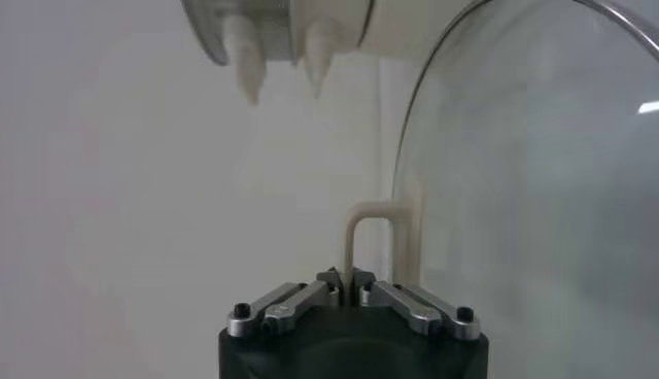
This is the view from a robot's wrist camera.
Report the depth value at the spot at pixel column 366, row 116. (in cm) 58.7 cm
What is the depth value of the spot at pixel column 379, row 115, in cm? 58.6 cm
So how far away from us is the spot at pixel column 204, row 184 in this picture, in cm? 57.8 cm
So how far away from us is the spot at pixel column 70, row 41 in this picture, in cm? 54.1 cm
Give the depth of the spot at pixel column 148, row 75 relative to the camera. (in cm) 55.4 cm
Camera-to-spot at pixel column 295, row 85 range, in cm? 57.4 cm
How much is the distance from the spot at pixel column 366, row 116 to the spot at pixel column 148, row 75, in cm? 36.8 cm
